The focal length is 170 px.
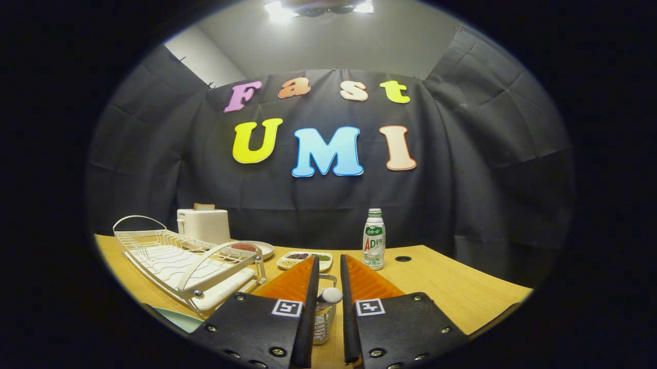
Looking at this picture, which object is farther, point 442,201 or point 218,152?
point 218,152

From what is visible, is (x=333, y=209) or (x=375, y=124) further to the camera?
(x=375, y=124)

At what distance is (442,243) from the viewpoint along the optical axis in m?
0.691

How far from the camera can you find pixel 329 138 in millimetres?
811

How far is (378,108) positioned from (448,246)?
95.6cm

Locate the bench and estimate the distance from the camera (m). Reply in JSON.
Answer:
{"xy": [451, 287], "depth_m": 0.214}

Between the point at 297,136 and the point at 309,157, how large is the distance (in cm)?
14.9

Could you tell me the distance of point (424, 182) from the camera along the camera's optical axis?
766mm

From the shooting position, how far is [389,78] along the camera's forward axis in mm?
903

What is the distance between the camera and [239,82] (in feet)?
2.880

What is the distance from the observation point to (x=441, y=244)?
690 millimetres

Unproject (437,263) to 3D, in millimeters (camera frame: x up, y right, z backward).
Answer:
(-238, 297, -370)

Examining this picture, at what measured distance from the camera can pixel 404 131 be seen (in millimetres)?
815

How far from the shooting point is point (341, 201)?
30.06 inches

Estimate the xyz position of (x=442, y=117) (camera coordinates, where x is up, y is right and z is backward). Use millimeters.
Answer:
(530, 684, -793)

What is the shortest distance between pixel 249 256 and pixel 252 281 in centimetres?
6.6

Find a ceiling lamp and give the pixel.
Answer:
(318, 6)

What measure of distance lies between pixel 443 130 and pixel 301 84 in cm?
95.2

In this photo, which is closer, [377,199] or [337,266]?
[337,266]
